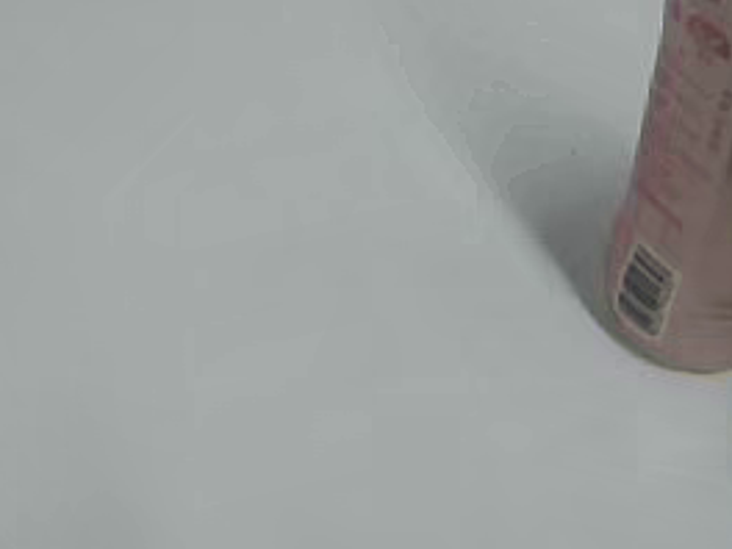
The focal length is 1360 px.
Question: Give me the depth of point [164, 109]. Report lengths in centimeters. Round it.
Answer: 56 centimeters

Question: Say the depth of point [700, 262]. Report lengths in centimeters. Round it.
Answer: 43 centimeters

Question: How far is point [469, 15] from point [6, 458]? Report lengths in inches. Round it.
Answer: 11 inches

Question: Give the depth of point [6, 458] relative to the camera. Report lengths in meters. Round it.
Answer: 0.44 meters

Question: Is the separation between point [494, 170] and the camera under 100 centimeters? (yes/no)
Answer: yes

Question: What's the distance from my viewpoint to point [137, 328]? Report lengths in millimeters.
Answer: 481 millimeters

